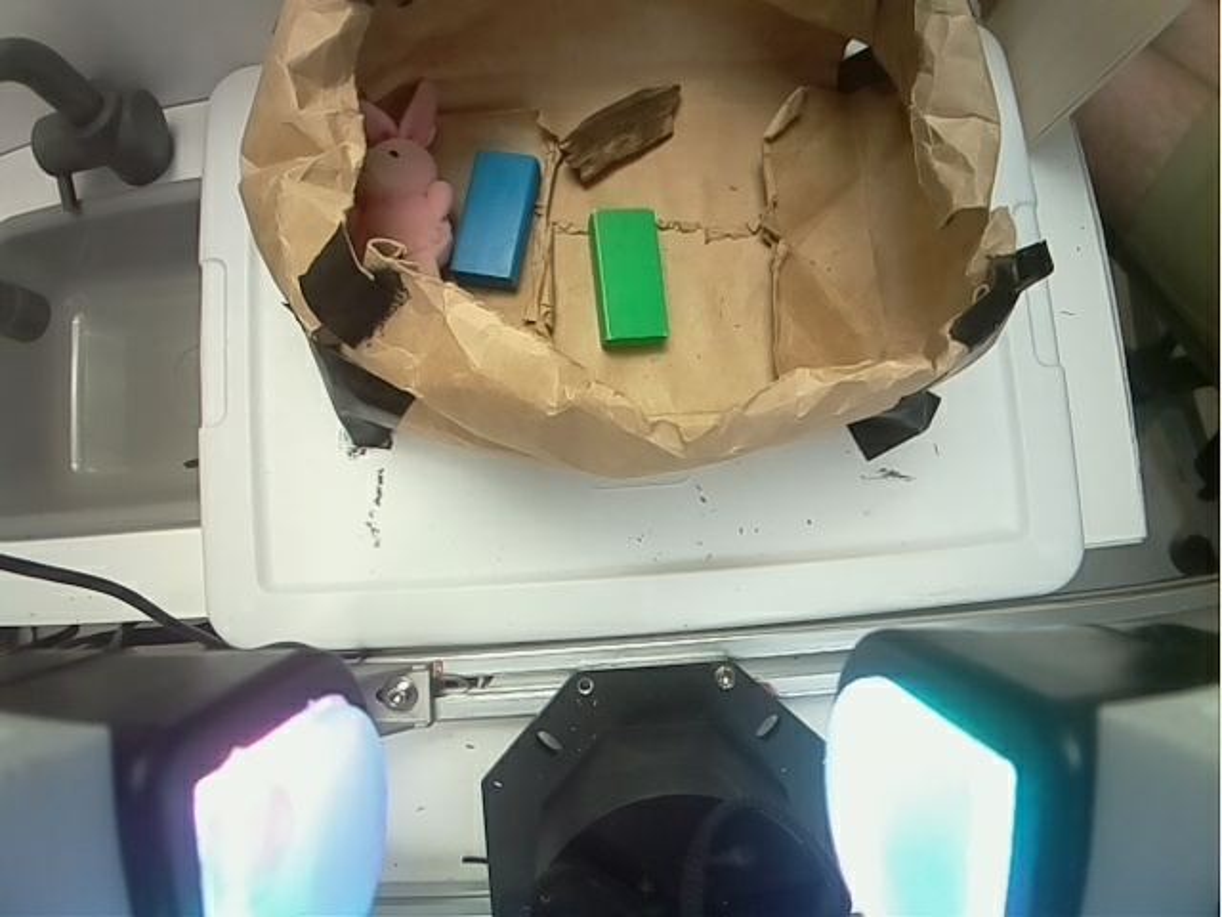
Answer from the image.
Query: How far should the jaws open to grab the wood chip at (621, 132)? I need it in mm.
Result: The physical width of the wood chip at (621, 132) comes out to 27 mm.
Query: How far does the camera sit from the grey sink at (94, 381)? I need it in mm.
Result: The grey sink at (94, 381) lies at roughly 318 mm from the camera.
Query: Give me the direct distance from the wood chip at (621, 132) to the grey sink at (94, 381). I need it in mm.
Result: Taking depth into account, the wood chip at (621, 132) and the grey sink at (94, 381) are 300 mm apart.
